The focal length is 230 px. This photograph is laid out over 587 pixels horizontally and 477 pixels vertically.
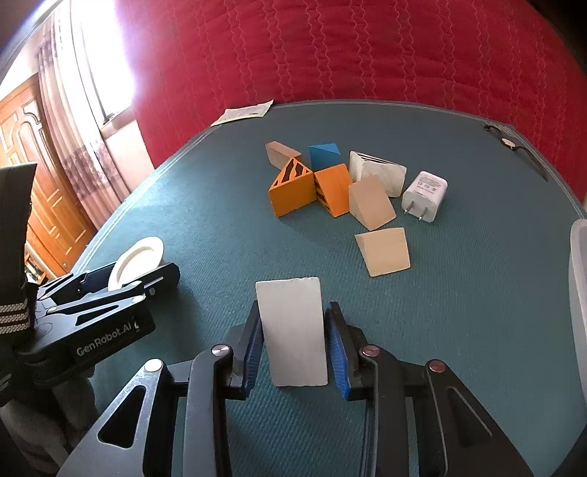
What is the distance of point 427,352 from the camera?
103mm

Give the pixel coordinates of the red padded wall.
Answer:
(367, 55)

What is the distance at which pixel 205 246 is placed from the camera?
7.61 inches

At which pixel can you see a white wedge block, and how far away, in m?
(294, 332), 0.105 m

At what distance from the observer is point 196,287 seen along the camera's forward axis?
6.49 inches

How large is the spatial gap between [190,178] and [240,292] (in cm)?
22.9

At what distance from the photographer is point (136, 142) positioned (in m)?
1.058

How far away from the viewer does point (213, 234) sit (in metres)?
0.202

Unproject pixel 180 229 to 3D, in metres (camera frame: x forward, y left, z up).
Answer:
(0.219, 0.121, 0.020)

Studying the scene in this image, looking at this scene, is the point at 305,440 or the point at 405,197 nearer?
the point at 305,440

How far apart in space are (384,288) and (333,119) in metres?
0.340

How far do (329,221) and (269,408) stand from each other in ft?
0.475

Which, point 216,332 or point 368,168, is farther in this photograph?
point 368,168

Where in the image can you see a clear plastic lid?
(580, 294)

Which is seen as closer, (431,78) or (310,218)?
(310,218)

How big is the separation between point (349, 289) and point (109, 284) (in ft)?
0.638

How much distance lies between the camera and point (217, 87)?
487 millimetres

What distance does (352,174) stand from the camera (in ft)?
0.659

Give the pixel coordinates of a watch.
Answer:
[514,145]

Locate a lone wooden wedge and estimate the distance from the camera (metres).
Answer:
(385,251), 0.143 metres

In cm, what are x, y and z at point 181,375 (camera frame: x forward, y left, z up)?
(6.7, 4.2, -4.7)

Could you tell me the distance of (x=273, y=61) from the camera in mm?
412

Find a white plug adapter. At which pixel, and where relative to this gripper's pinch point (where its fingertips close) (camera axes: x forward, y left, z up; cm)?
[426,196], offset (2.4, -10.2, 7.7)
